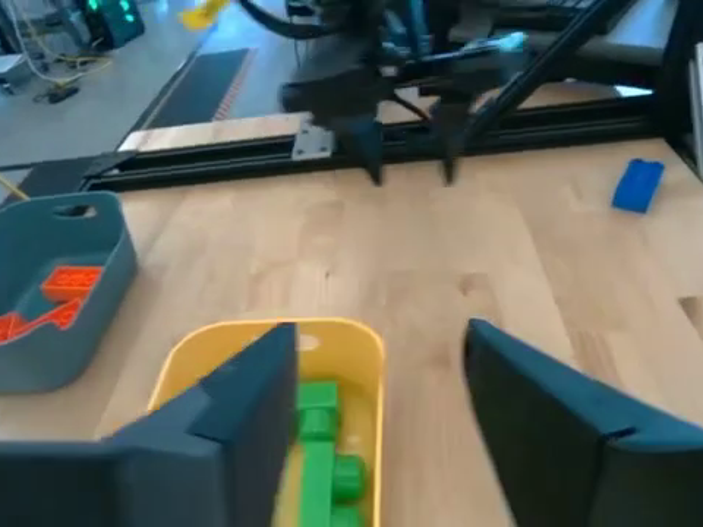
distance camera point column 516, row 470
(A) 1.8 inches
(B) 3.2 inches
B

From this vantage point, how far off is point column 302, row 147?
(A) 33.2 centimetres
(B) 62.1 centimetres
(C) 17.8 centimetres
B

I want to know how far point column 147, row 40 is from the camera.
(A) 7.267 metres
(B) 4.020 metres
B

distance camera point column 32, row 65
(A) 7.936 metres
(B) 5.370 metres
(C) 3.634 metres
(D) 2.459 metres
C

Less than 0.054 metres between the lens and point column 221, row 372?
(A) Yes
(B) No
B

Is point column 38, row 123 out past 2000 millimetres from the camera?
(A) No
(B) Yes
B

